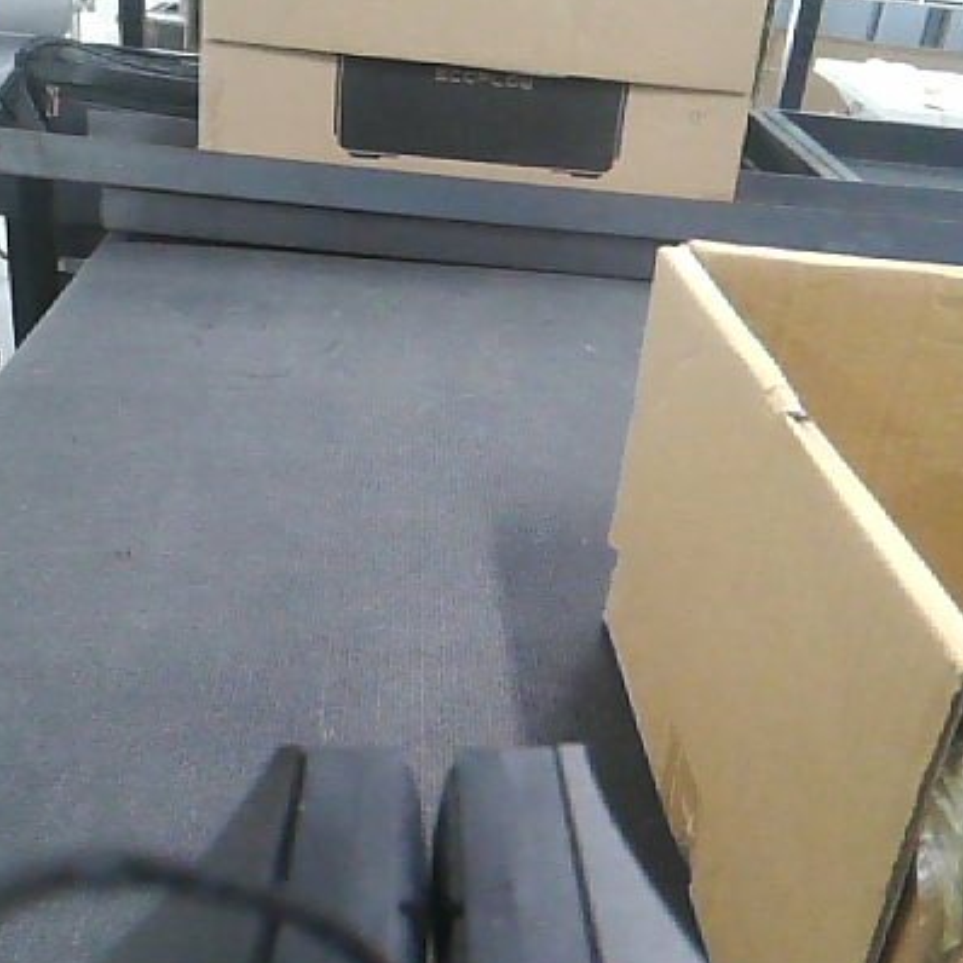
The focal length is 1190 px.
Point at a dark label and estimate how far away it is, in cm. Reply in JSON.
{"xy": [480, 119], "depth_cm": 102.2}
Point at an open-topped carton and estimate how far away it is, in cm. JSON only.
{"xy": [802, 681], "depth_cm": 33.1}
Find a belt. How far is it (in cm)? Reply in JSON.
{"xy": [223, 555], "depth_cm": 62.6}
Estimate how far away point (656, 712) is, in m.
0.486
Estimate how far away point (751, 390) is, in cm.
38.1
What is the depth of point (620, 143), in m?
1.035
